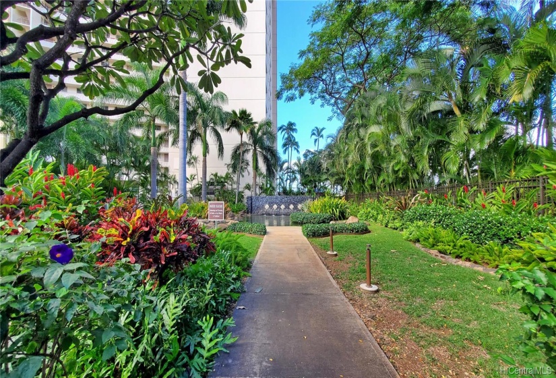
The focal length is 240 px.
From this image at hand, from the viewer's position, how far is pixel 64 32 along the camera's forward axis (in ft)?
4.30

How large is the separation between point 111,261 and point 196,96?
1577cm

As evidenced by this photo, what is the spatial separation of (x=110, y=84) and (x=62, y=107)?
1466 cm

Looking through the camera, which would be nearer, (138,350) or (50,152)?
(138,350)

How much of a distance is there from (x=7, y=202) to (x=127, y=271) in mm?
1375

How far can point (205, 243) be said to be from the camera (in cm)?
406

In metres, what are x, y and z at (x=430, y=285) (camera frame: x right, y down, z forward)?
(3.00, 1.88, 4.68)

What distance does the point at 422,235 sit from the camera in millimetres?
7656

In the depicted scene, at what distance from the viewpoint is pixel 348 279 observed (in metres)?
5.16

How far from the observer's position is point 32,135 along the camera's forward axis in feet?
4.05

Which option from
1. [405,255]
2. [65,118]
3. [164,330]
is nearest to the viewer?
[65,118]

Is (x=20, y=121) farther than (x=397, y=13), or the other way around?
(x=397, y=13)

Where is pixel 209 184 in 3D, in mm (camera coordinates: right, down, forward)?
(-7986, -514, 27984)

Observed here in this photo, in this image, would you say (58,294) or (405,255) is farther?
(405,255)

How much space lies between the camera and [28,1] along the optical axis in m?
1.11

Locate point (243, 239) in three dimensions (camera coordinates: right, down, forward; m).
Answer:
(-1.37, 2.03, 9.52)

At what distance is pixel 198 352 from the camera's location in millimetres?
2611

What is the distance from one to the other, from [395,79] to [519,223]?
14.2 metres

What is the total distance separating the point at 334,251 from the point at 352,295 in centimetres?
309

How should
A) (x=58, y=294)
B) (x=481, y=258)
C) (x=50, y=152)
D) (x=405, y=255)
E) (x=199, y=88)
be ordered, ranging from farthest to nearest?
(x=50, y=152) > (x=405, y=255) > (x=481, y=258) > (x=199, y=88) > (x=58, y=294)

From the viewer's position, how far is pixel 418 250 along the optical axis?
732 centimetres

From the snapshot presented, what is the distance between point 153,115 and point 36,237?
45.9 ft

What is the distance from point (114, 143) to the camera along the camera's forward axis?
763 inches
